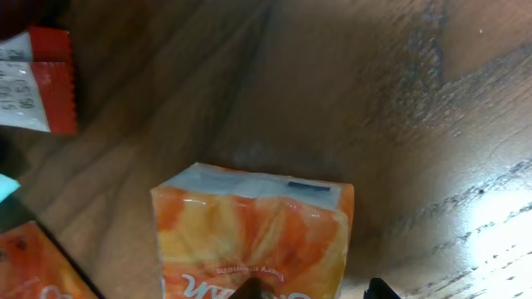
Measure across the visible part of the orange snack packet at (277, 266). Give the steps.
Real size ≈ 5.4 cm
Edges: (160, 254), (343, 274)
Size in the image = √((343 − 160)² + (274 − 254)²) = 184 px
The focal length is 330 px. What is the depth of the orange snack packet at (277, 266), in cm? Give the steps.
Depth = focal length × real size / size in the image = 330 × 5.4 / 184 = 9.7 cm
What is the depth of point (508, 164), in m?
0.087
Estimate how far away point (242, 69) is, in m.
0.095
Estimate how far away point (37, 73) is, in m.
0.101
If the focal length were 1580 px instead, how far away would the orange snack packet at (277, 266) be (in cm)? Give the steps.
Depth = focal length × real size / size in the image = 1580 × 5.4 / 184 = 46.4 cm
